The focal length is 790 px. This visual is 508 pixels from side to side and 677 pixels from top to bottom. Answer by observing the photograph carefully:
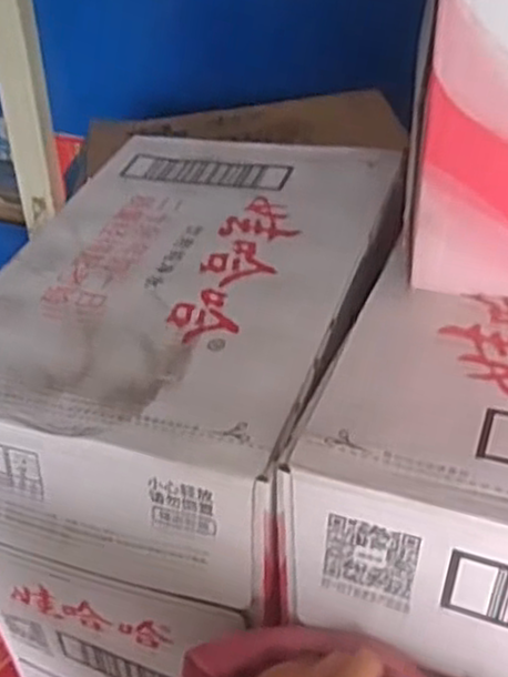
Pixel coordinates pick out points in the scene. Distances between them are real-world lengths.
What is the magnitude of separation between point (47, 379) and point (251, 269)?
0.545ft

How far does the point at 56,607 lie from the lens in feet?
1.813

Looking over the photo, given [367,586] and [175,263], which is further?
[175,263]

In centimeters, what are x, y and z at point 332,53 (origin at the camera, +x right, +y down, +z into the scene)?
(10.0, -37.5, 108.5)

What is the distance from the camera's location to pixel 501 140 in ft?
1.515

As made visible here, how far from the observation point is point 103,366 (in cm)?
48.7

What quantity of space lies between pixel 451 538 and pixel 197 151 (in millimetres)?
439

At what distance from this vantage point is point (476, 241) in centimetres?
50.2

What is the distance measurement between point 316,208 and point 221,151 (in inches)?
5.29

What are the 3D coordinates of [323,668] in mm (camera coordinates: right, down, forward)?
(37, 176, 423)

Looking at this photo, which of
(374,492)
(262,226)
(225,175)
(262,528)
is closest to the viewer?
(374,492)

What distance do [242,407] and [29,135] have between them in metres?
1.012

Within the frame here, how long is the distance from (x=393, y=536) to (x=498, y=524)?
0.050 m

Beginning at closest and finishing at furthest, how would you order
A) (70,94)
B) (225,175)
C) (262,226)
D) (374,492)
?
1. (374,492)
2. (262,226)
3. (225,175)
4. (70,94)

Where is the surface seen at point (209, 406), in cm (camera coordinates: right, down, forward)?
(-2.6, 3.9, 45.0)

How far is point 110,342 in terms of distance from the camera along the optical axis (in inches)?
19.91

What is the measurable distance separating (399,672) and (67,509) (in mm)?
209

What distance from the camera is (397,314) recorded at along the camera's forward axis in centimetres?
50.2

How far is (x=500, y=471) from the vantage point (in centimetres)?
39.1

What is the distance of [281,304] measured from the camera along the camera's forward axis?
0.524 meters

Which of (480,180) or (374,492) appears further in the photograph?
(480,180)

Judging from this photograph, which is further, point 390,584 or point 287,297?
point 287,297

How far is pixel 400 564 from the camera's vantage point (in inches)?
15.81
